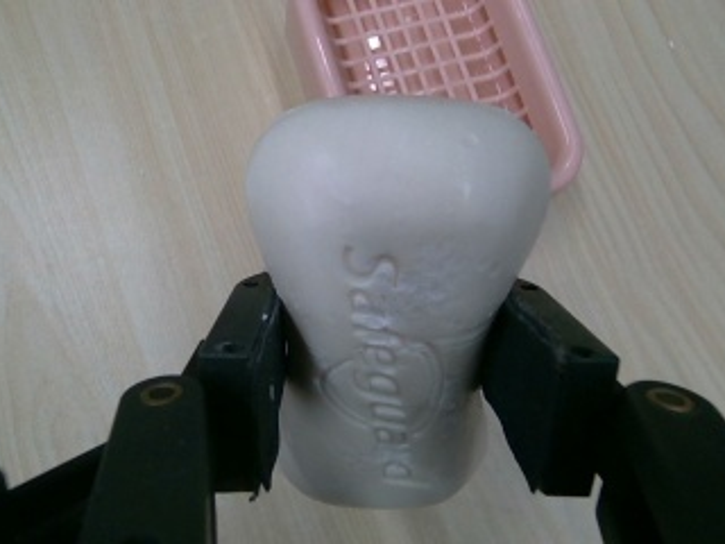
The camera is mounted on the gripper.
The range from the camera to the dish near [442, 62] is 0.19 m.
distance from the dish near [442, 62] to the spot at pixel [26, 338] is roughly 0.19 m
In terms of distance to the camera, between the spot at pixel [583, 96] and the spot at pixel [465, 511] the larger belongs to the spot at pixel [583, 96].
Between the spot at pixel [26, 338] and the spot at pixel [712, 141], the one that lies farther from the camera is the spot at pixel [712, 141].
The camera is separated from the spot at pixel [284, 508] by 0.18 m.
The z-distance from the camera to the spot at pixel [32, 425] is 0.17 m.
